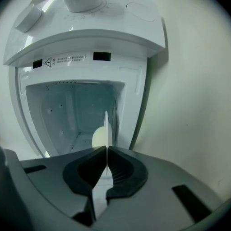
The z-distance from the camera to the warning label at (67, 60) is 6.1 centimeters.
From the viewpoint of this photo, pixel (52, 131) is 14.8 centimeters away.
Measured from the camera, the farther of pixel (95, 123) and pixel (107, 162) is pixel (95, 123).
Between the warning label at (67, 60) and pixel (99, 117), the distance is 33.4 centimeters.
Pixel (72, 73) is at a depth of 7.1 centimeters.
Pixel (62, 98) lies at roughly 21.5 centimeters from the camera.
